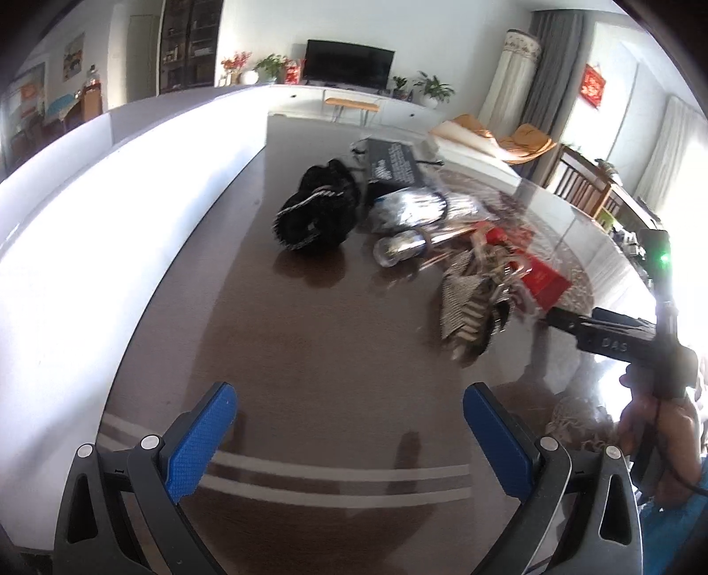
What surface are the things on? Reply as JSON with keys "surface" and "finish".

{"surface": "dark brown tabletop", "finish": "glossy"}

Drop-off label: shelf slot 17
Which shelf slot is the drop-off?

The drop-off is shelf slot 17.

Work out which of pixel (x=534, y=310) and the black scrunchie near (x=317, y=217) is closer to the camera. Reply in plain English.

That's the black scrunchie near (x=317, y=217).

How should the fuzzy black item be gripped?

Close the jaws gently around its soft body and lift it straight up.

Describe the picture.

A gripper with blue pads faces a cluster of small items on a shiny table in a home, with a white-walled container on the left and a hand holding another device on the right.

